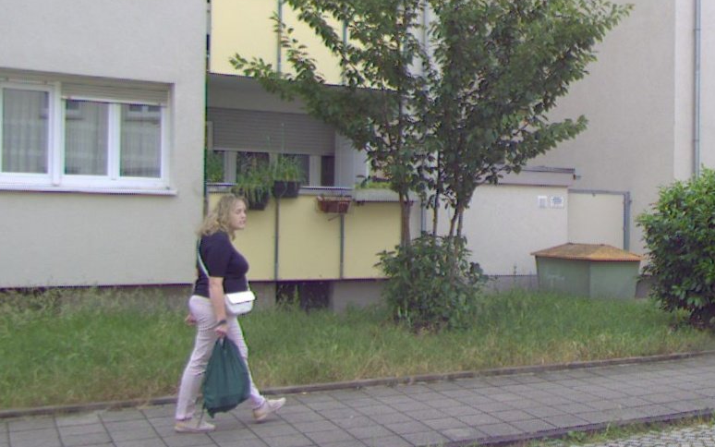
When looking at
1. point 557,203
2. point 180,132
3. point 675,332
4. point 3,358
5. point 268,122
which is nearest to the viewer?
point 3,358

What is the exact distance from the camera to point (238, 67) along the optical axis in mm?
11171

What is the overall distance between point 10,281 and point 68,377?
479cm

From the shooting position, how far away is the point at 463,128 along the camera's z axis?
1005 centimetres

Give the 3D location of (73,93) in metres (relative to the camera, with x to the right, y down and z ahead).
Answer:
(-3.59, -1.62, 12.52)

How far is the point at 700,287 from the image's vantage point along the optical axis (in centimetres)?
1046

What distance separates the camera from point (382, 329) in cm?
960

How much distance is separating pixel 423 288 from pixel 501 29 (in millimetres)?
3055

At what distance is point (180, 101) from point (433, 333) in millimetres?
4994

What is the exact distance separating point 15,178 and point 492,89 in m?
6.27

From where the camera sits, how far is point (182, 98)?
41.6ft

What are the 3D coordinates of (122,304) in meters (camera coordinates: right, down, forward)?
(-2.59, 0.87, 10.86)

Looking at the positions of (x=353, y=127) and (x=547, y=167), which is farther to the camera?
(x=547, y=167)

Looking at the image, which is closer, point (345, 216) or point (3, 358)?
point (3, 358)

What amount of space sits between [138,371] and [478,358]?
3.11 meters

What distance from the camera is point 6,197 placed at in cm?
1194

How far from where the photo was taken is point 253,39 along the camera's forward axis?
1310cm

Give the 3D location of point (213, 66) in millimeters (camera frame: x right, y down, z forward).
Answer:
(-1899, -2064, 12933)

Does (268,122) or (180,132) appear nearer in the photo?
(180,132)

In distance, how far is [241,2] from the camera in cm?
1303

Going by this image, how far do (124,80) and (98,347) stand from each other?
16.5 feet

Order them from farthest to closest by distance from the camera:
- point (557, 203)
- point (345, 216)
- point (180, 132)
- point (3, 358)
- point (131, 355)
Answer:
point (557, 203) → point (345, 216) → point (180, 132) → point (131, 355) → point (3, 358)

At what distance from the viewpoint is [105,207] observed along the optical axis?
487 inches
